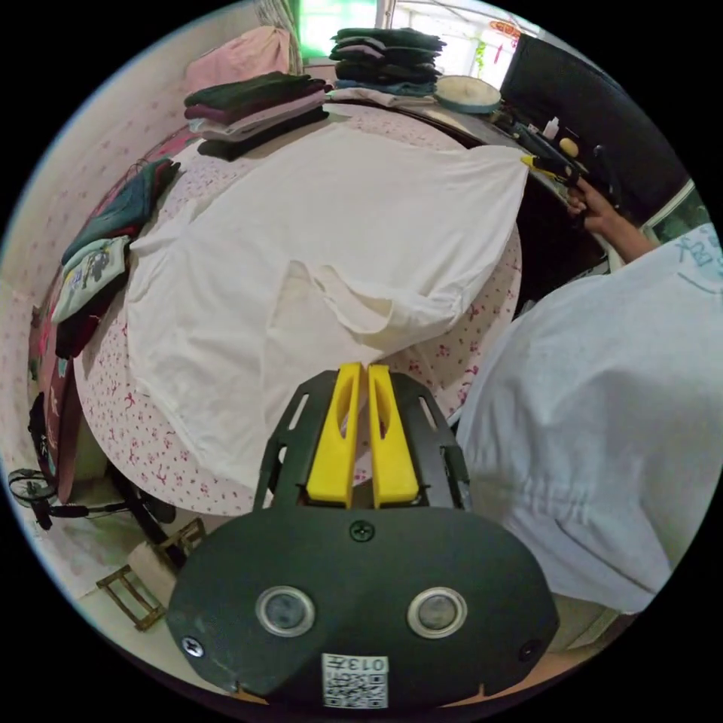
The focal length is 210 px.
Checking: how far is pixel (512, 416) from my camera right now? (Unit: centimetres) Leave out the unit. 15.1
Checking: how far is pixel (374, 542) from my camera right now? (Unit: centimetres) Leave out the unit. 4.3
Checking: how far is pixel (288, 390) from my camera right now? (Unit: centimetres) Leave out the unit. 20.8
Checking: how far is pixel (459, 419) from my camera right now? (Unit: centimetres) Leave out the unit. 21.2
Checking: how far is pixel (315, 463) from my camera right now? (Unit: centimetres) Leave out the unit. 6.8
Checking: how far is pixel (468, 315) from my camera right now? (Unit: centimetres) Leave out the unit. 23.5
